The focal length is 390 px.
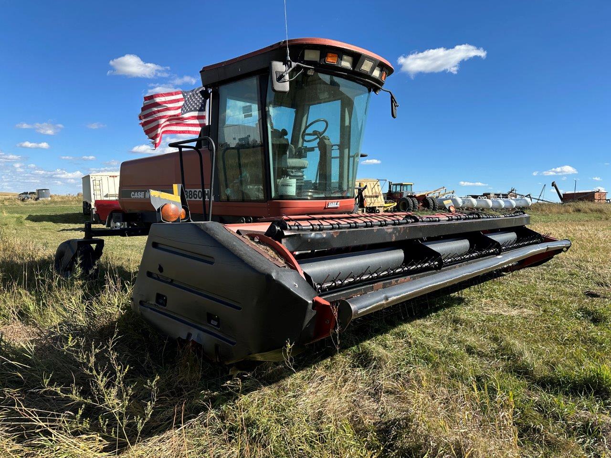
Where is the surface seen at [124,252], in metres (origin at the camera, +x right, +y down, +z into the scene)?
(-3.86, 0.49, 8.35)

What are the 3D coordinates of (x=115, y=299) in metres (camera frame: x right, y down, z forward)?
(-1.72, 0.64, 3.54)

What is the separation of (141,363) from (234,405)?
960 millimetres

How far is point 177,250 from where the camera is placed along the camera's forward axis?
8.54 feet

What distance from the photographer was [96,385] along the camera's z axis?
8.58 ft

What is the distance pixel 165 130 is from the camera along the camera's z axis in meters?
5.41

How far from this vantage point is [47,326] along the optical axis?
3590mm

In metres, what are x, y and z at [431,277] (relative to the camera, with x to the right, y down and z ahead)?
(0.98, 0.38, 3.04)

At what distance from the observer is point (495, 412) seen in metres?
2.37

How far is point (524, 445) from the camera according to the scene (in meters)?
2.17

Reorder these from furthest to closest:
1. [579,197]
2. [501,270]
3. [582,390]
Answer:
[579,197] > [501,270] > [582,390]

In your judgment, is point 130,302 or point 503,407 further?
point 130,302

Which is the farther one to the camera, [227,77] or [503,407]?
[227,77]

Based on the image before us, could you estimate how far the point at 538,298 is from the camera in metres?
4.65

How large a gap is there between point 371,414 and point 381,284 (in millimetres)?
894

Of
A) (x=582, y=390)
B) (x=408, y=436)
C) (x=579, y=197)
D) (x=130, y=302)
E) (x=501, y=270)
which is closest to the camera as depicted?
(x=408, y=436)

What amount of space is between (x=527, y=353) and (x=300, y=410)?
1.93m

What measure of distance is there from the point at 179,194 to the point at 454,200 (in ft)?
89.7

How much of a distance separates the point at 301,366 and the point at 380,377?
0.60 meters

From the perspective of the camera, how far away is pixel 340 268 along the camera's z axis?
2.89 metres

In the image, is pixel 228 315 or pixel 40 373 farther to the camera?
pixel 40 373

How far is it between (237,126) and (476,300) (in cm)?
340

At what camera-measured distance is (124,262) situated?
6.70 metres
